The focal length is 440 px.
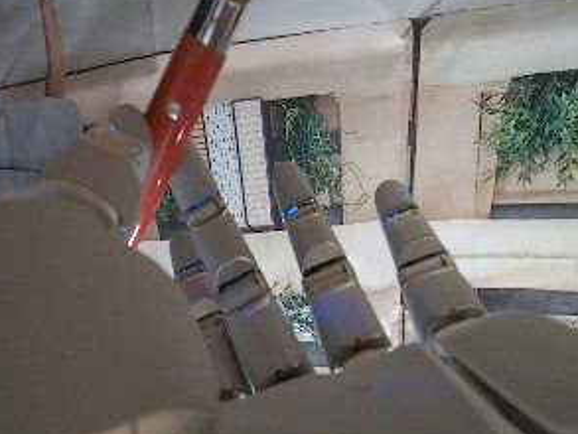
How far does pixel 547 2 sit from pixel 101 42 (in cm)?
42.1

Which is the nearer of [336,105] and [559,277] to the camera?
[336,105]

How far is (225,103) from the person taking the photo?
1.501ft

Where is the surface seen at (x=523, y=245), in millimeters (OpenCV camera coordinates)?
(246, 31, 508)

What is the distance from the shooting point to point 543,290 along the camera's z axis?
1.731 feet

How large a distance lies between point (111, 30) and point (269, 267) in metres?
0.292

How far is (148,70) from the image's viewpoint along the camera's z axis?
0.447 metres

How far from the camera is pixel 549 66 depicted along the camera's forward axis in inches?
17.54

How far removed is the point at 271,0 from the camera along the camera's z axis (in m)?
0.432

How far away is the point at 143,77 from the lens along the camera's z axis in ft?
1.475

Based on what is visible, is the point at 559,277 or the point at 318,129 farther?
the point at 559,277

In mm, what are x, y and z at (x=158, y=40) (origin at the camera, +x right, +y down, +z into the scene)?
(-133, -161, 443)

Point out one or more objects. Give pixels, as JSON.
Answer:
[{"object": "fork", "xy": [188, 75]}]

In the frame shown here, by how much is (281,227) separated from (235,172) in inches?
3.02

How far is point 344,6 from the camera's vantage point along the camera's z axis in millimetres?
440

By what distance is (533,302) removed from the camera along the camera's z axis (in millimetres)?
535

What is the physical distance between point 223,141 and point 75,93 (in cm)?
18.0
